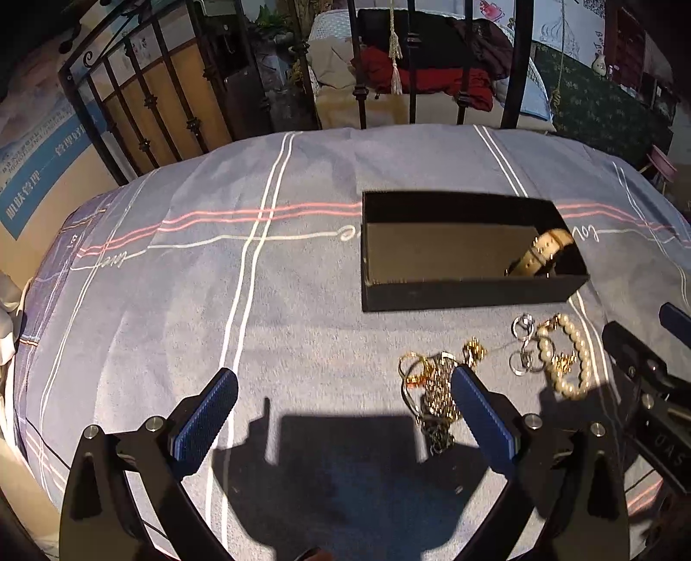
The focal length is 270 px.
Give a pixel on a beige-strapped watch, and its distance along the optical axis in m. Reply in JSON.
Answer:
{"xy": [540, 255], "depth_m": 0.156}

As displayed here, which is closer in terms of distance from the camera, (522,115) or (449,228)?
(449,228)

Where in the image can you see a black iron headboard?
(151, 103)

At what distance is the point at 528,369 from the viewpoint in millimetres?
160

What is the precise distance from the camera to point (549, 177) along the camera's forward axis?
0.262 meters

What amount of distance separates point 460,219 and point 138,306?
0.343 metres

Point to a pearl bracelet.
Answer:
(575, 358)

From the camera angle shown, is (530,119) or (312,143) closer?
(312,143)

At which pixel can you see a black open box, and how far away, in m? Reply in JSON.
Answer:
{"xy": [458, 298], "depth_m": 0.183}

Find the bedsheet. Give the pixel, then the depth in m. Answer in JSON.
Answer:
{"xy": [216, 302], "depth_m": 0.214}

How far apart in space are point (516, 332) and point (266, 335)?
0.198 meters

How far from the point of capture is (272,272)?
0.747 feet

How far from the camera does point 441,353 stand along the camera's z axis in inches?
7.03

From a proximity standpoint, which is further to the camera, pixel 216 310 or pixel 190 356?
pixel 216 310

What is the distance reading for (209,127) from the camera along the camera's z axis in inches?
21.39

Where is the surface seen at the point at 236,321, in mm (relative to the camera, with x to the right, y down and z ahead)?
(-88, 25, 203)

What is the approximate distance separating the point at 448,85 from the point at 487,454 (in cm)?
117.2

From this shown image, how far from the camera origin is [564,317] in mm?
172

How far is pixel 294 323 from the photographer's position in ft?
0.656

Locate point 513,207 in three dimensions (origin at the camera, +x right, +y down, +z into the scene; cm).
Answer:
(16.5, -8.3, 21.2)

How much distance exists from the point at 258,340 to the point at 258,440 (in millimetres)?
76

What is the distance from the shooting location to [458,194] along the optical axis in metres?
0.211
